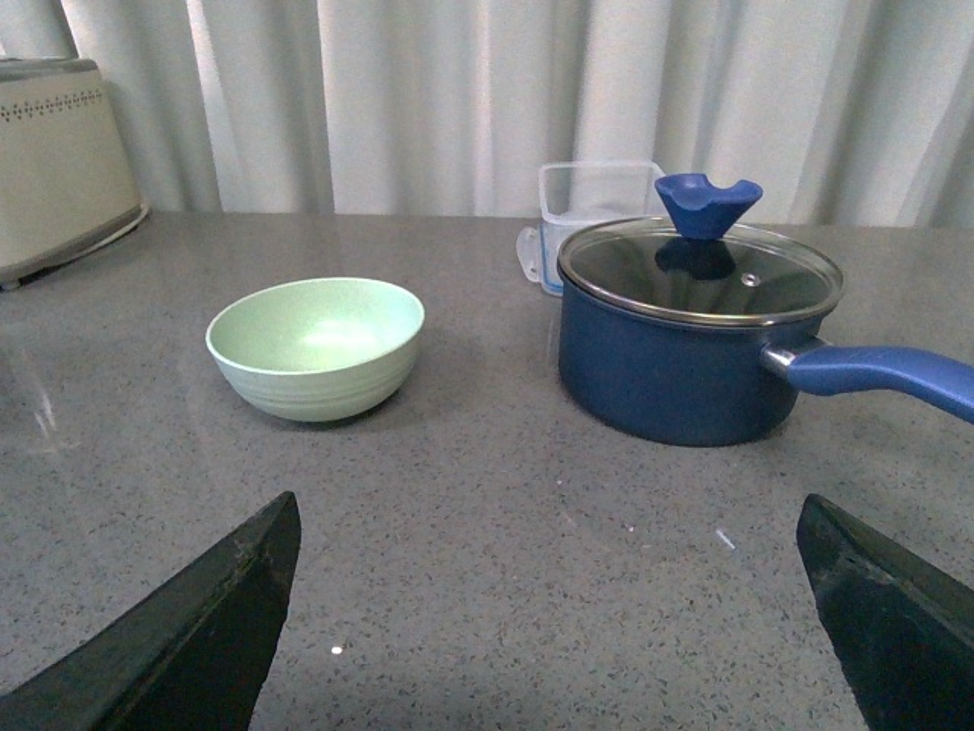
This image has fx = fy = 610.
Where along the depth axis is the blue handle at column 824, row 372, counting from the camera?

Roughly 29.4 cm from the viewpoint.

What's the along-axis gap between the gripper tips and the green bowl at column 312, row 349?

Around 31.1 cm to go.

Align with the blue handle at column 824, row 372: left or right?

I'd say right.

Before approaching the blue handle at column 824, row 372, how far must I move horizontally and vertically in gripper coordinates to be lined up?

Go 15.5 cm to the right and 7.7 cm down.

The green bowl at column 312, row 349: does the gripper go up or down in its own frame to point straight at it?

In the gripper's own frame, the vertical direction toward the green bowl at column 312, row 349 is down.

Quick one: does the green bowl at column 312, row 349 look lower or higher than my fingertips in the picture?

In the picture, the green bowl at column 312, row 349 appears higher than the fingertips.

